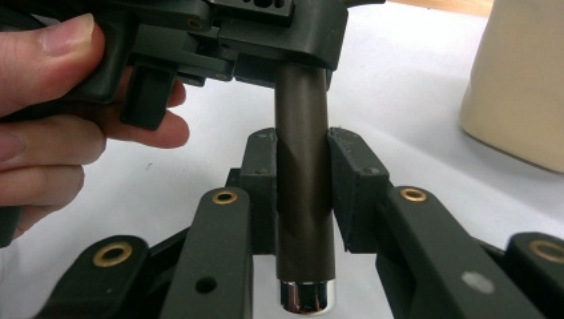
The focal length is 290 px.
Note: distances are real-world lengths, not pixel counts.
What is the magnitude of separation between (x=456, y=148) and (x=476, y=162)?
17 mm

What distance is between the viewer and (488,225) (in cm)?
16.7

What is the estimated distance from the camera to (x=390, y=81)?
0.896ft

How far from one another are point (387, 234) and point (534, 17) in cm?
14.1

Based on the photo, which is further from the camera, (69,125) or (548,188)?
(548,188)

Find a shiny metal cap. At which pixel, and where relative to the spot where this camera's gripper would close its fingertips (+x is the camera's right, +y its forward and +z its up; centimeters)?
[303, 297], offset (-0.2, -2.4, -3.6)

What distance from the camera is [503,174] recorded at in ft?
0.610

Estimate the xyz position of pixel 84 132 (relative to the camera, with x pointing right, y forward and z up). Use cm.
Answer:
(-7.6, 11.1, 1.0)

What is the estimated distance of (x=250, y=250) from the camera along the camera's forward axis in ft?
0.203

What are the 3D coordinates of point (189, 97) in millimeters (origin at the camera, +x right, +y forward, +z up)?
(-101, 319, 68)

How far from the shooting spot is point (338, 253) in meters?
0.173

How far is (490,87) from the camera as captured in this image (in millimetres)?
171

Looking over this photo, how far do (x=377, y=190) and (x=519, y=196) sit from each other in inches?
6.10

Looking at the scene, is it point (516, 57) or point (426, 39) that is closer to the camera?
point (516, 57)

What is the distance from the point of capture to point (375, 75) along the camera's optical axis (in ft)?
0.935

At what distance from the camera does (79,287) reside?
0.165ft

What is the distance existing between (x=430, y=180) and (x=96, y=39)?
0.196m

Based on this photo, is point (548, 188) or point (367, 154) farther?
point (548, 188)
